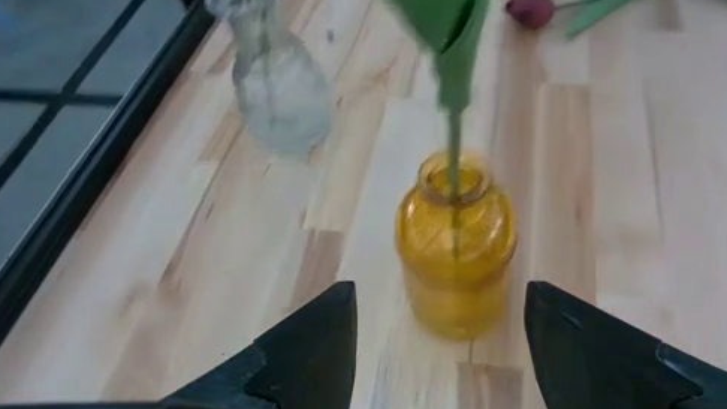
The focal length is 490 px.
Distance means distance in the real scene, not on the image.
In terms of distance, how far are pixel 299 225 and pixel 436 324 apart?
13.9 centimetres

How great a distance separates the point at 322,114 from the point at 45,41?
8.065ft

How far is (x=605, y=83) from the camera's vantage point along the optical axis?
41.5 cm

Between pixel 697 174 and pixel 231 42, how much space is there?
46.3 centimetres

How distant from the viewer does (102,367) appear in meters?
0.33

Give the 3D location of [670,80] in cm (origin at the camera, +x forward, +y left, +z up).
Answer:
(40.4, -26.7, 10.8)

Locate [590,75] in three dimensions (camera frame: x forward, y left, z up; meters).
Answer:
(0.423, -0.203, 0.115)

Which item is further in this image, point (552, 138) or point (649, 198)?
point (552, 138)

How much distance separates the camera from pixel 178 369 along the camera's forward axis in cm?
32.1

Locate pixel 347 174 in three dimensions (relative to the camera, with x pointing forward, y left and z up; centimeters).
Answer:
(39.9, 1.2, 2.4)

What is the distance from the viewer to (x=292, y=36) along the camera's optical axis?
379 millimetres

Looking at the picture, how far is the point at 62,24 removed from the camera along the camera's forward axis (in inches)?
94.04

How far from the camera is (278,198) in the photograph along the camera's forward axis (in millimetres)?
395

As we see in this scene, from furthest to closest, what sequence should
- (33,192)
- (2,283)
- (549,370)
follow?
(33,192) > (2,283) > (549,370)

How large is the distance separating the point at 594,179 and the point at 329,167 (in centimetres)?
20.9

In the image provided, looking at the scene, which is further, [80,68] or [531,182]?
[80,68]

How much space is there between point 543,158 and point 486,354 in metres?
0.17

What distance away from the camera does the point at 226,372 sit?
67mm

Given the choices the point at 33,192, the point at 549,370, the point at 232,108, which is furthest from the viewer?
the point at 33,192

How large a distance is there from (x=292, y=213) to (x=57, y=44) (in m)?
2.43

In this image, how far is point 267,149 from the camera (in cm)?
43.1

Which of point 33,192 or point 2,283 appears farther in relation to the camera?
point 33,192

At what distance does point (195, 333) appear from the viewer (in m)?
0.34
